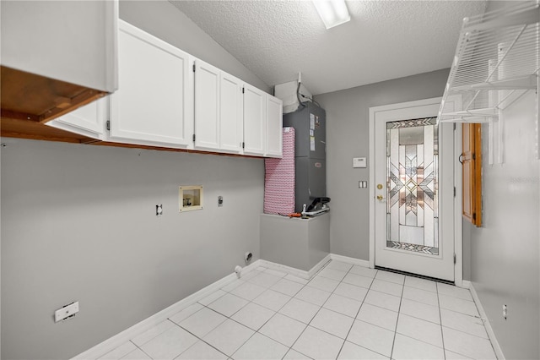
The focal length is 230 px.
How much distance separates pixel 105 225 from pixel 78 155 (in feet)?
1.74

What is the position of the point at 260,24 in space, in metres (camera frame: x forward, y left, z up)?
(2.32, 0.10, 1.57)

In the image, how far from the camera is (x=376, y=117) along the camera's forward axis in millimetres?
3254

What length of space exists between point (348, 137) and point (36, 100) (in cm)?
339

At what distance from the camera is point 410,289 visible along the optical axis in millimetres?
2660

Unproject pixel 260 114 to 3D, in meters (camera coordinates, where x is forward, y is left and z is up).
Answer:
(2.78, 0.12, 0.80)

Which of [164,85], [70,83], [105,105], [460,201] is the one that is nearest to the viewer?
[70,83]

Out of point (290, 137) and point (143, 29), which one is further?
point (290, 137)

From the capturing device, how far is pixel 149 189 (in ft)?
6.59

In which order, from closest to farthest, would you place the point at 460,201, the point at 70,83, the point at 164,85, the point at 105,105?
the point at 70,83 → the point at 105,105 → the point at 164,85 → the point at 460,201

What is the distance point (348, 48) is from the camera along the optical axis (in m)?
2.55

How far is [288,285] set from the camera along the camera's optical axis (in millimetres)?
2756

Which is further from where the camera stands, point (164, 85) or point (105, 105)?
point (164, 85)

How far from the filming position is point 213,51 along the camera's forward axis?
8.59ft

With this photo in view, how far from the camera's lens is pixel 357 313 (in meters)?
2.18

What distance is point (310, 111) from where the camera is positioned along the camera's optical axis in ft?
10.4

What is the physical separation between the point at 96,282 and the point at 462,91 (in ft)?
8.61

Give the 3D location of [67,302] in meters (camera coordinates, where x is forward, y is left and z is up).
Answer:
(1.54, 1.37, -0.82)

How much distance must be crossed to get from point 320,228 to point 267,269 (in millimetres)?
932

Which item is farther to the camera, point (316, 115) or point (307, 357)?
point (316, 115)

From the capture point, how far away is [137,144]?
5.56 feet

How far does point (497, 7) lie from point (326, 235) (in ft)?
9.54

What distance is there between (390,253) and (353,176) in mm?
1193
